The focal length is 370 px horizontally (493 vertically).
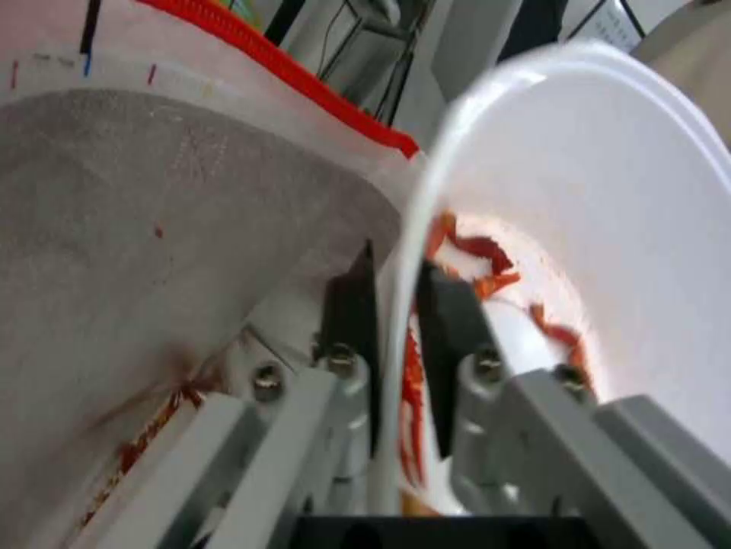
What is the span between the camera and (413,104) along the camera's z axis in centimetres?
242.2

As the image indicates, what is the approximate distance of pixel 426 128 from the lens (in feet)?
7.874

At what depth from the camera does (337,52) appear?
1537mm
